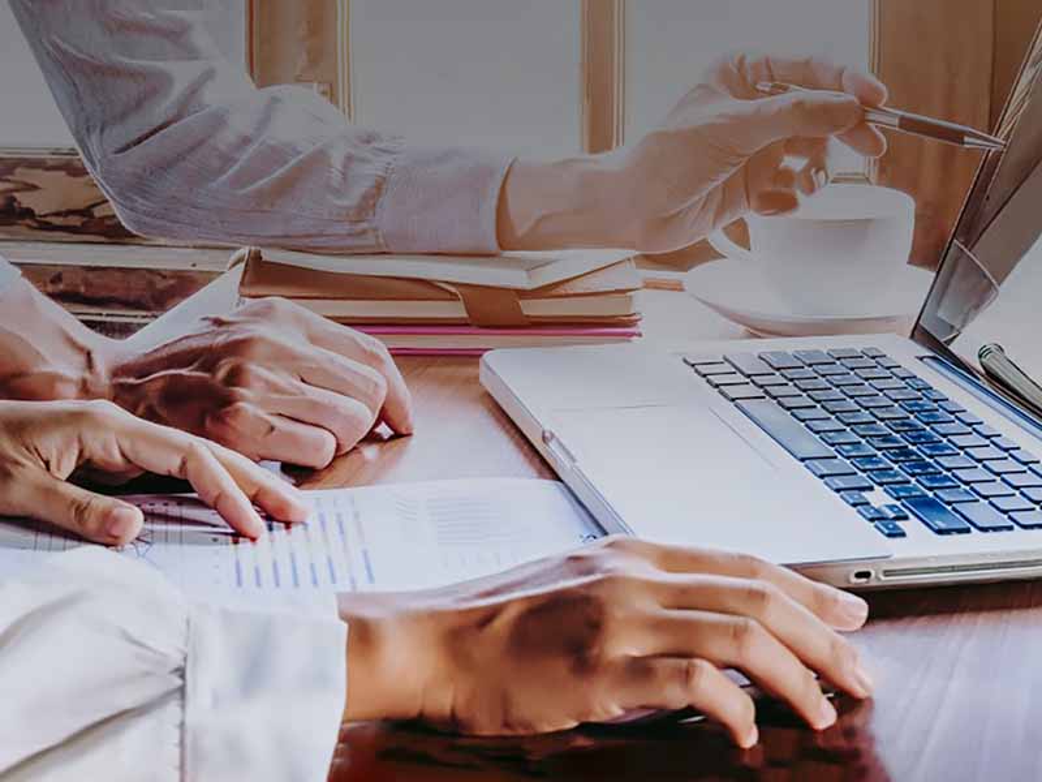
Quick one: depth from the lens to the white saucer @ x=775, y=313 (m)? I'd estimate 1.159 meters.
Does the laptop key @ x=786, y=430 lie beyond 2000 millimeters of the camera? No
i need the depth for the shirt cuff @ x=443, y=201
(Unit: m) About 1.201 meters from the camera.
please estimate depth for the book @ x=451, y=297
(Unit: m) About 1.167 meters.
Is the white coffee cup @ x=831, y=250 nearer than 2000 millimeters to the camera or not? Yes
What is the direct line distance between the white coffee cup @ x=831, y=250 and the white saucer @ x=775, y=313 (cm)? 4.6 centimeters or so.
